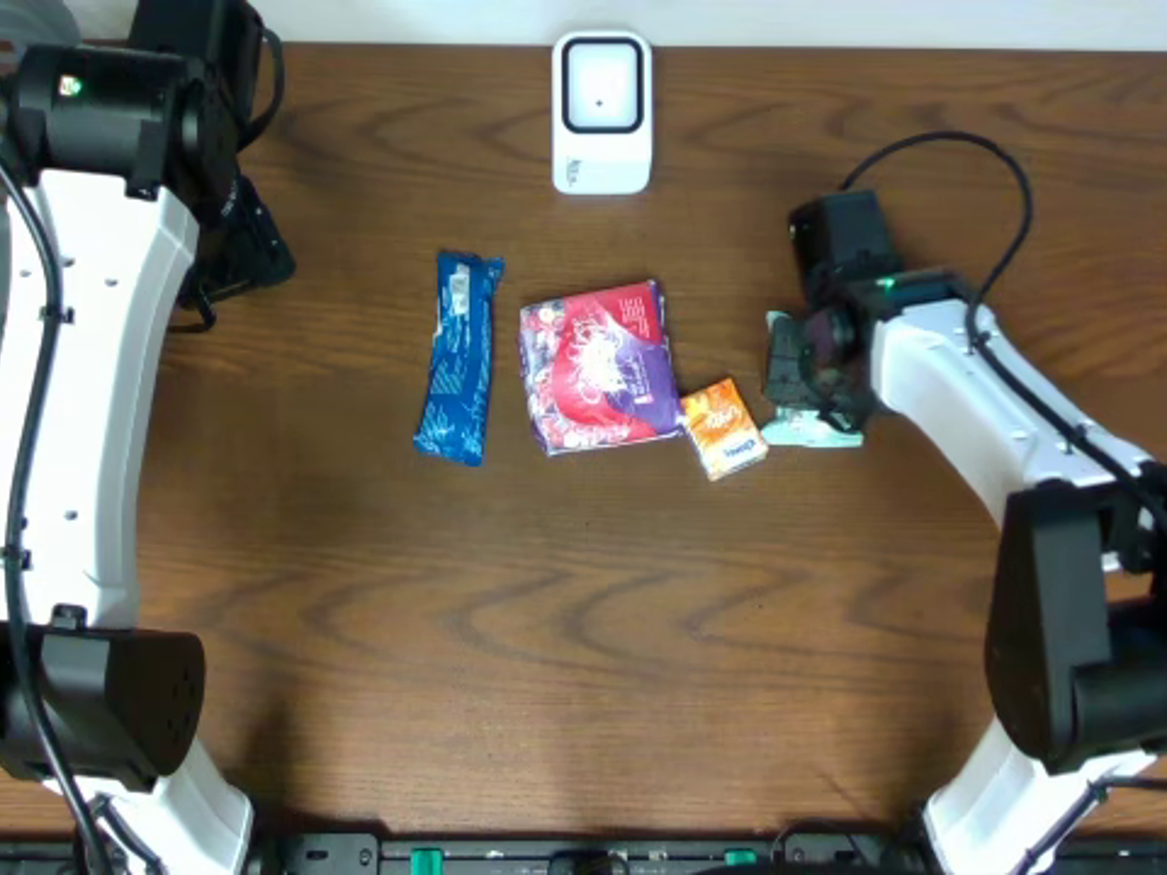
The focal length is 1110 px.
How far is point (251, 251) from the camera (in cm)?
64.1
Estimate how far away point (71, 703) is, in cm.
41.7
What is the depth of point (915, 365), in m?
0.608
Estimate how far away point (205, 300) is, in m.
0.636
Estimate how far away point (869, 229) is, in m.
0.722
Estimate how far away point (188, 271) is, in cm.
58.5
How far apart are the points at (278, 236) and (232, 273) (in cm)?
4.7
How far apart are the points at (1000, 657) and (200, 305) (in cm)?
46.4
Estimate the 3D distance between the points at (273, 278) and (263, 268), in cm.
2.2
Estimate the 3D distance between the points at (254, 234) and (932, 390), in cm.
39.0
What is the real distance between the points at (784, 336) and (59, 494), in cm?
56.9
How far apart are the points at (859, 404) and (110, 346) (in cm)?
57.1
